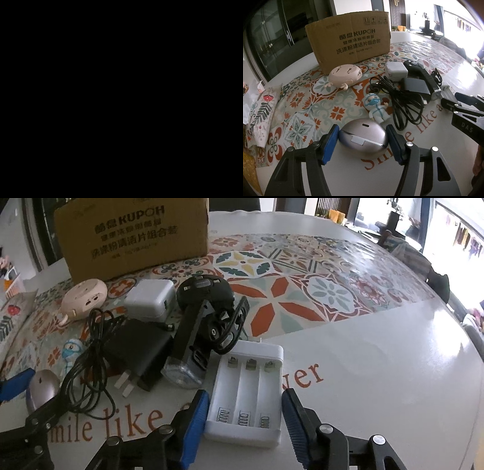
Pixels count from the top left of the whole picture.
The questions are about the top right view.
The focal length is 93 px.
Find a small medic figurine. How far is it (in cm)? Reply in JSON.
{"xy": [376, 107], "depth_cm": 13.0}
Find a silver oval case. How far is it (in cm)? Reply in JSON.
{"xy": [363, 138], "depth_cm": 9.2}
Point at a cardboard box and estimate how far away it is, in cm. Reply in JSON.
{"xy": [351, 40], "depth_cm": 19.4}
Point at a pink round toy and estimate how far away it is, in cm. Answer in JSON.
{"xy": [345, 75], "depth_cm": 16.2}
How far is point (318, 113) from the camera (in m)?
0.16
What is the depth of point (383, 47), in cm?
25.1
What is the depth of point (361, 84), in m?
0.19
